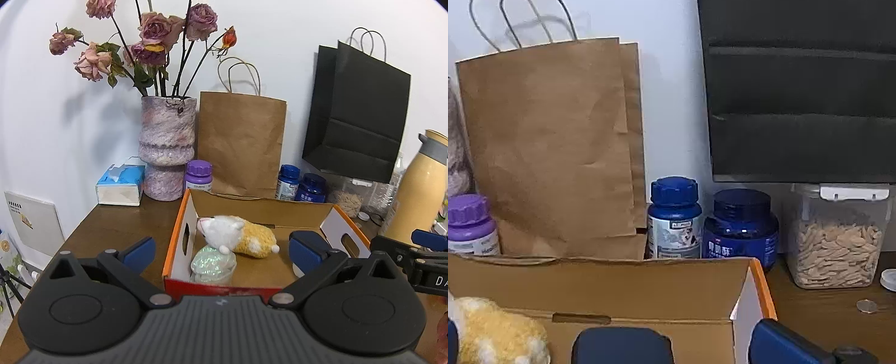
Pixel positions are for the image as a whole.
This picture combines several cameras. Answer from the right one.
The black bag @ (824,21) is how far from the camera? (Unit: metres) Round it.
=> 0.38 m.
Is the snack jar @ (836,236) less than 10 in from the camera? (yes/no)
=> No.
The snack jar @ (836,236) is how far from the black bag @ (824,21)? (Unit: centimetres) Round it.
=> 21 cm.
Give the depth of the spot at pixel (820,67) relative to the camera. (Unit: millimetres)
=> 393 mm.
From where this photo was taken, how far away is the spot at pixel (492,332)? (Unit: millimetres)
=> 300 mm.
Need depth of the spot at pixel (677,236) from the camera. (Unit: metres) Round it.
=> 0.49 m.
